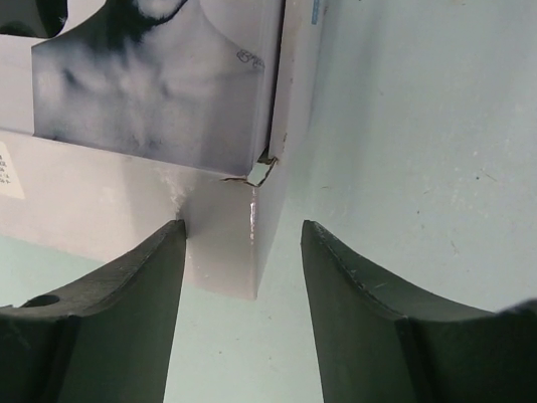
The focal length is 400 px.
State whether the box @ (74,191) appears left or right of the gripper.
The side of the gripper that the box @ (74,191) is on is the left.
